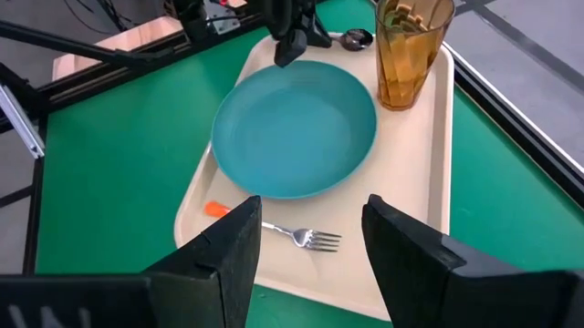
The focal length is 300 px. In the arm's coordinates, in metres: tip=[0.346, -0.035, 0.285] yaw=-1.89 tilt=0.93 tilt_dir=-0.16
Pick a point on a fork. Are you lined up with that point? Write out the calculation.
Fork: at (311, 240)
Spot straight below the gripper: (349, 302)
Gap right in the image ~ -0.042 m
Gap up in the image ~ 0.075 m
Image right, in the arm's axes = (cos(yaw), sin(yaw)) = (cos(-1.89), sin(-1.89)) = (-0.314, -0.949)
Image up, in the arm's axes = (-sin(yaw), cos(yaw)) = (0.949, -0.314)
Move = gap right * image right + gap up * image up = -0.042 * (-0.314, -0.949) + 0.075 * (0.949, -0.314) = (0.084, 0.016) m
Goal = tip + move = (0.346, -0.035) + (0.084, 0.016) = (0.430, -0.019) m
Length of the move = sqrt(0.084**2 + 0.016**2) = 0.086 m
Lined up (within 0.02 m)? 0.086 >= 0.02, so no
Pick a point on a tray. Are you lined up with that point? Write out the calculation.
Tray: at (402, 173)
Spot straight below the gripper: (349, 302)
Gap right in the image ~ 0.087 m
Gap up in the image ~ 0.158 m
Image right, in the arm's axes = (cos(yaw), sin(yaw)) = (cos(-1.89), sin(-1.89)) = (-0.314, -0.949)
Image up, in the arm's axes = (-sin(yaw), cos(yaw)) = (0.949, -0.314)
Move = gap right * image right + gap up * image up = 0.087 * (-0.314, -0.949) + 0.158 * (0.949, -0.314) = (0.123, -0.132) m
Goal = tip + move = (0.346, -0.035) + (0.123, -0.132) = (0.469, -0.167) m
Length of the move = sqrt(0.123**2 + (-0.132)**2) = 0.180 m
Lined up (within 0.02 m)? 0.180 >= 0.02, so no
